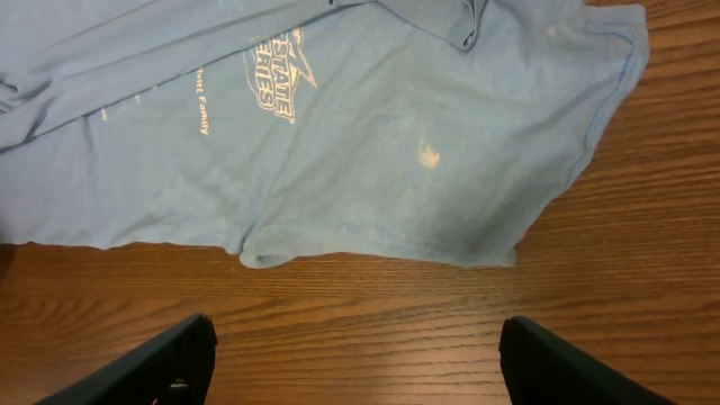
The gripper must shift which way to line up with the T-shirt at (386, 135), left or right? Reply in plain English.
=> With respect to the fingers, the T-shirt at (386, 135) is located on the right.
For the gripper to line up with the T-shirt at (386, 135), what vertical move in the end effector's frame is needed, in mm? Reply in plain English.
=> In the eye-in-hand camera, the up/down gap between the gripper's aim and the T-shirt at (386, 135) is 3 mm up.
